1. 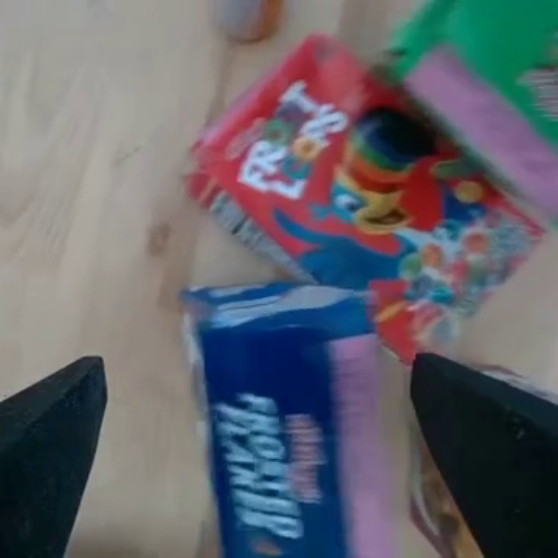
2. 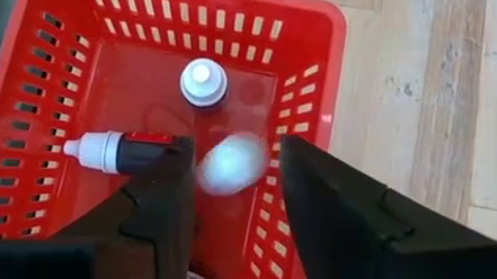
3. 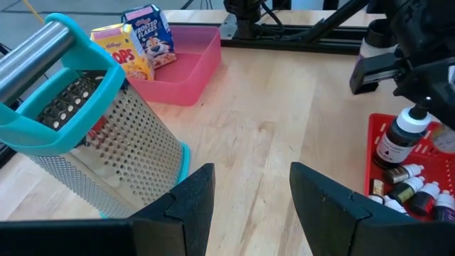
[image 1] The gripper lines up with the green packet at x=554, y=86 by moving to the right.
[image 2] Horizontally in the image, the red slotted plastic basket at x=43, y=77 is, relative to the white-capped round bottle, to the left.
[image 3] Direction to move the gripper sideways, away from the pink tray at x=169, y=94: right.
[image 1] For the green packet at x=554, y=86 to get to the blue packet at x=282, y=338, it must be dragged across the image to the left.
